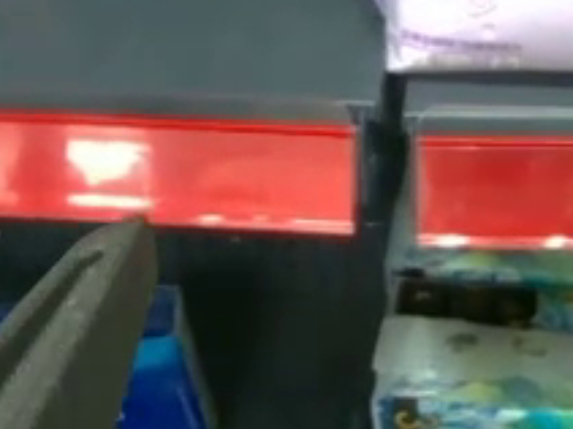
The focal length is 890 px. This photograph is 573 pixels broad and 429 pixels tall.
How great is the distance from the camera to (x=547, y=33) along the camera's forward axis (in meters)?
0.298

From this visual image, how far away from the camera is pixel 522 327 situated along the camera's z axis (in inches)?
19.55

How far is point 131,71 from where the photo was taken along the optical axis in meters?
0.346

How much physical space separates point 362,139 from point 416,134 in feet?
0.067

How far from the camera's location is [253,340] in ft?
2.556

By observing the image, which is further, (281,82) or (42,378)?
(281,82)

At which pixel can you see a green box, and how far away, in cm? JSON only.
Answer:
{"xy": [495, 427], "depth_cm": 48.4}

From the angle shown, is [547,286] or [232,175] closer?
[232,175]

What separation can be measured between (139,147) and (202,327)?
18.93 inches

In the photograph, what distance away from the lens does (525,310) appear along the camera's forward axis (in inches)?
20.01

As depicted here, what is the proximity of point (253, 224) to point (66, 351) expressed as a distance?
0.750ft

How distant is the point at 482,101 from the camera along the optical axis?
311 millimetres

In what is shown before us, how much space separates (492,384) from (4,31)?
29.3 centimetres

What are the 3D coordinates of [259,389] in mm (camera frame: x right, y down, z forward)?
(-22, 147, 741)

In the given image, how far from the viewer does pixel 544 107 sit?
1.000 ft

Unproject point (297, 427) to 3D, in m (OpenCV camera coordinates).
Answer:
(0.009, 0.172, 0.710)

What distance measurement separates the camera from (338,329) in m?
0.770
